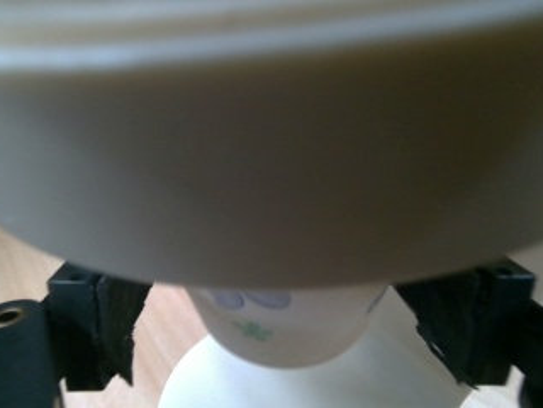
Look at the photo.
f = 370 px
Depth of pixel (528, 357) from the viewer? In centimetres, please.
7 centimetres

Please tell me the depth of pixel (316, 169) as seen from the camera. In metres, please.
0.04 metres

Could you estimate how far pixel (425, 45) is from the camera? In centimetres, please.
4 centimetres

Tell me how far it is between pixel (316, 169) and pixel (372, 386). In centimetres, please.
16 centimetres

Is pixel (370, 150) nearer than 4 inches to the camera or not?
Yes

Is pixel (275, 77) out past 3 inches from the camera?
No

